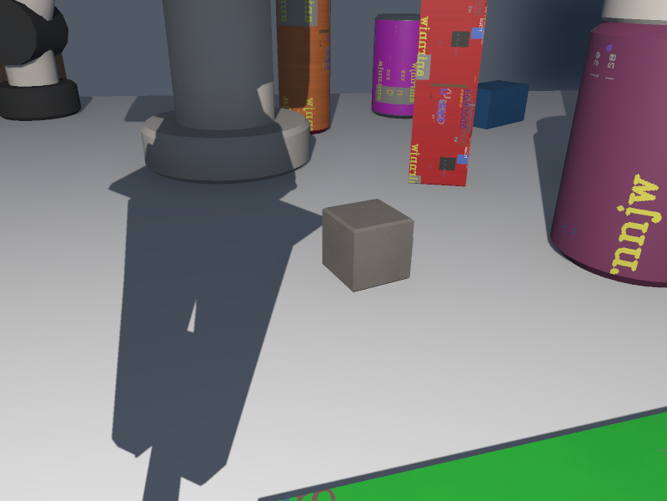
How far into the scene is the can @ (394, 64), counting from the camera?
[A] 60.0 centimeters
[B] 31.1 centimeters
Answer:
[A]
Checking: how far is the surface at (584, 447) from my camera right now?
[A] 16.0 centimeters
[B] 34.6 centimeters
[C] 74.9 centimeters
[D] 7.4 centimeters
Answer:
[A]
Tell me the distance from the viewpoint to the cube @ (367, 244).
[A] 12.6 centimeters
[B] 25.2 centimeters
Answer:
[B]
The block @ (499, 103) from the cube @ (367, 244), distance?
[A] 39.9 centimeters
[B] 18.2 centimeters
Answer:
[A]
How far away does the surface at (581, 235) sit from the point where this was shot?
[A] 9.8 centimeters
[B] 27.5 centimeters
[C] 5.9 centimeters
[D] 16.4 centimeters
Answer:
[B]
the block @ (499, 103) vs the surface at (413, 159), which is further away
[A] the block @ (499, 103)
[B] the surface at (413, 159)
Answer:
[A]
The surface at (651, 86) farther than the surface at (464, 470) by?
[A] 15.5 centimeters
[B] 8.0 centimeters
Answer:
[B]
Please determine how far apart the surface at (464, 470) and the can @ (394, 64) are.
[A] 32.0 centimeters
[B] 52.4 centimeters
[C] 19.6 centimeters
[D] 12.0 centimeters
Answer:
[B]
